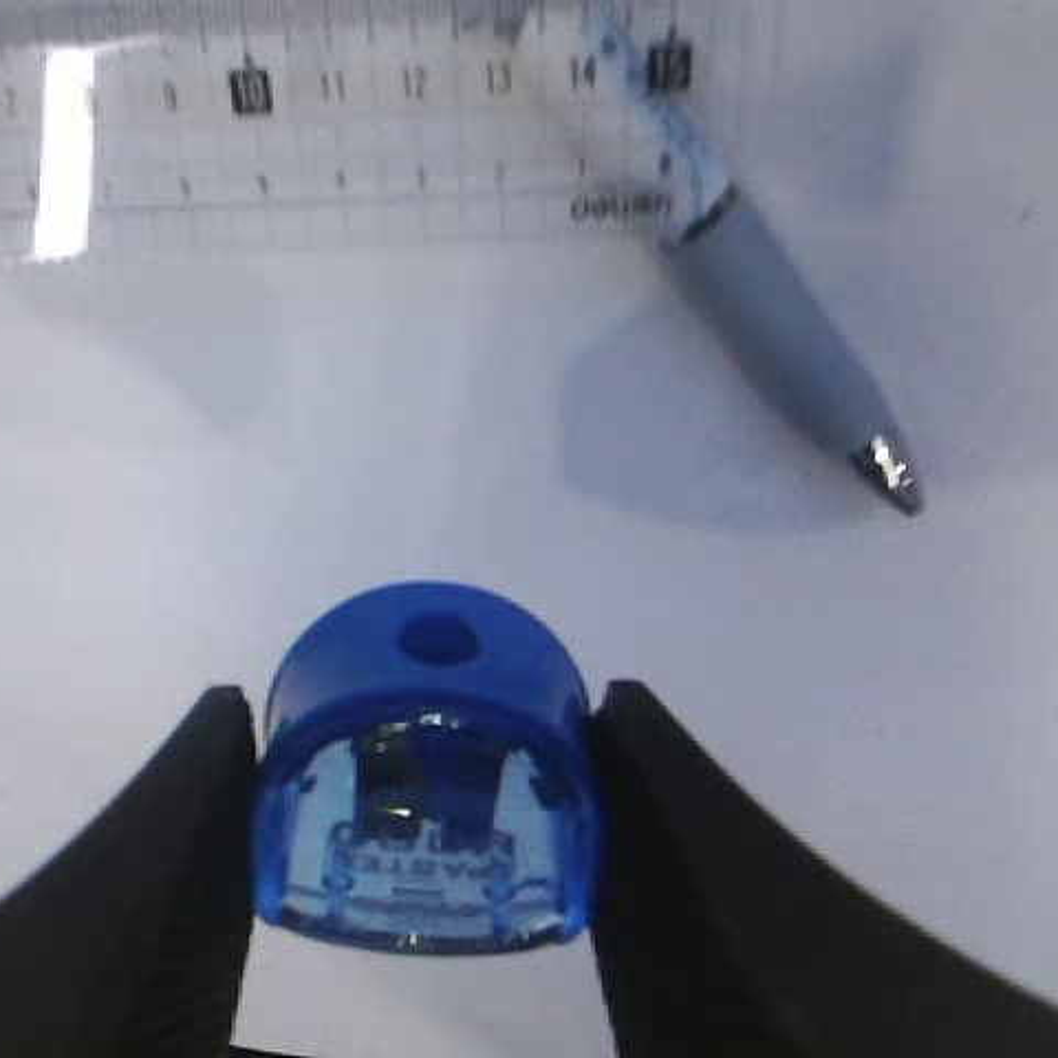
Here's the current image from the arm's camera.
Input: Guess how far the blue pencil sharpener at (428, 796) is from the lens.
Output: That's 10.5 cm.
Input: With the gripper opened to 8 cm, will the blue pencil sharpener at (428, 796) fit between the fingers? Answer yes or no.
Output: Yes.
